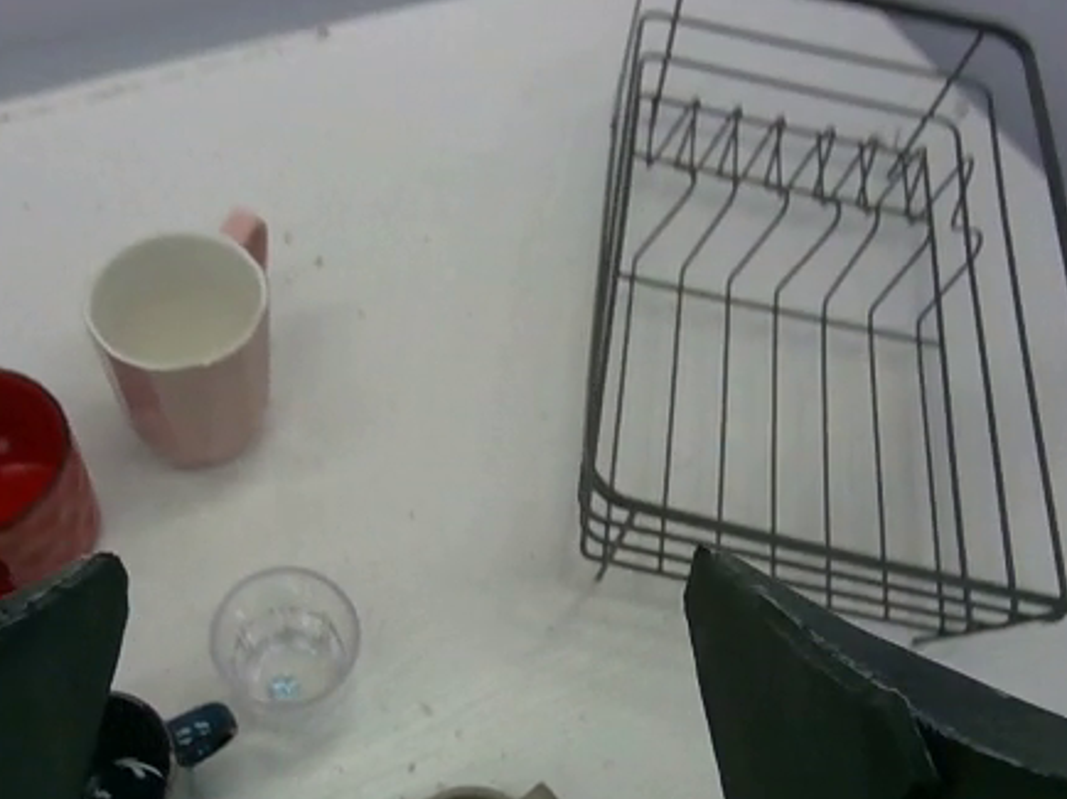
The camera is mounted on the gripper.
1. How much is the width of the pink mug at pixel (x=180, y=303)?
0.078 m.
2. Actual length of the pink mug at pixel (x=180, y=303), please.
0.116 m.
